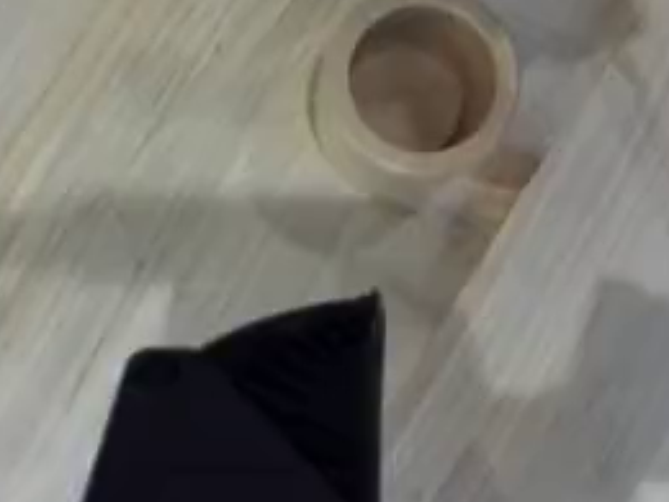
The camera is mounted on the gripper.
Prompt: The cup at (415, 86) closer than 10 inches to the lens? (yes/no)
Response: No.

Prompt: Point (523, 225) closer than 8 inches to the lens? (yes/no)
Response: No.

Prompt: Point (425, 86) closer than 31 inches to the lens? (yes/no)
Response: Yes.

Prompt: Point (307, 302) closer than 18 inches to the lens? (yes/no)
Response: Yes.

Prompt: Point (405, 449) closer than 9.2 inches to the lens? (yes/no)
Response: No.

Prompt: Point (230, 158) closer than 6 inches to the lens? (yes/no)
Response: No.

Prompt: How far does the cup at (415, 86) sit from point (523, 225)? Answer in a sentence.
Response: Measured point to point, point (523, 225) and the cup at (415, 86) are 2.5 inches apart.

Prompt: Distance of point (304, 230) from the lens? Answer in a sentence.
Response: In camera coordinates, point (304, 230) has a depth of 12.9 inches.

